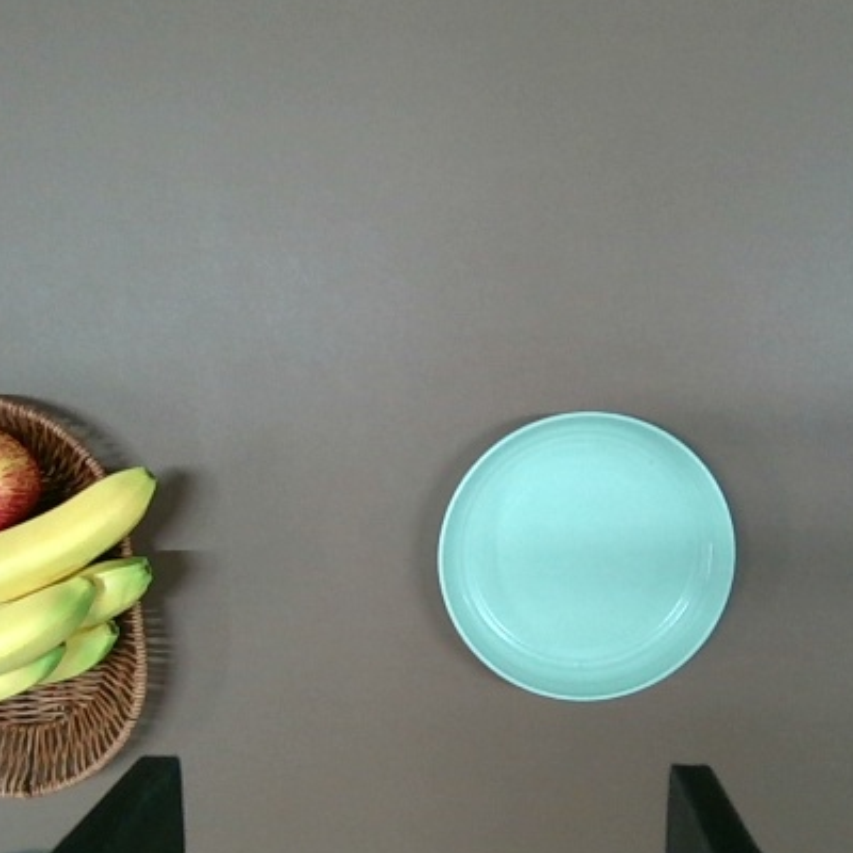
plate position in the image: (585, 555)
